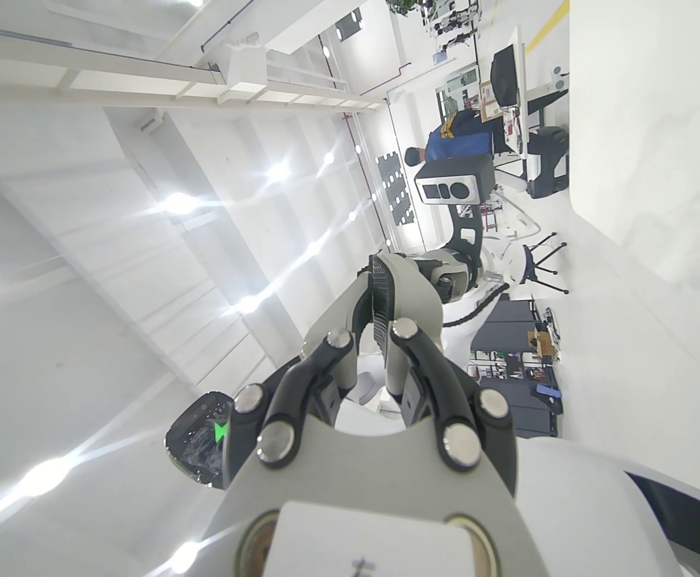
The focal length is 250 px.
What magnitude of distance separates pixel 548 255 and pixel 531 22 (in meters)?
2.591

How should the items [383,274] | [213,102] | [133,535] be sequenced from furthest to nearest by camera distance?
[213,102]
[133,535]
[383,274]

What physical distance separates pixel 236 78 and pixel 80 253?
245.5cm

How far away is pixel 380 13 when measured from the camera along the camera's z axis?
5522mm

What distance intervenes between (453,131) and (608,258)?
1622mm

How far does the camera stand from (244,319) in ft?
12.824

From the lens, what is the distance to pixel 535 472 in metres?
0.339

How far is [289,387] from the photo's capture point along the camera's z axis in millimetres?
79

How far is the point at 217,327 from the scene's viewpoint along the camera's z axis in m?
3.521

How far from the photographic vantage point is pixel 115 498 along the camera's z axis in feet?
7.914

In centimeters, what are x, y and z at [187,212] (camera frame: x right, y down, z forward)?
(-253.3, -78.8, 336.1)

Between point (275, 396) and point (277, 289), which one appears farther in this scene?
point (277, 289)

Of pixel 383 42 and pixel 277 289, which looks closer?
pixel 277 289

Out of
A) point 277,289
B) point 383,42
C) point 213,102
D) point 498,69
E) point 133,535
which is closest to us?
point 498,69

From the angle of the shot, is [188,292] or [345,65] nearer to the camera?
[188,292]

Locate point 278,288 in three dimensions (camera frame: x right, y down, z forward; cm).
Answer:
(-167.0, 33.1, 438.6)

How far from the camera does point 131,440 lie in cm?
260.6

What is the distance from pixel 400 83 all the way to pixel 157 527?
29.201ft

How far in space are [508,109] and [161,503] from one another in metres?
5.272

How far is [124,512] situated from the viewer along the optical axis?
2.460 metres

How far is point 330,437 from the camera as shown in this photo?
0.226 ft

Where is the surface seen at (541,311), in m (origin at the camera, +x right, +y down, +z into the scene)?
(2.954, 0.715, 4.206)

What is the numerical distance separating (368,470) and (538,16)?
3934 mm
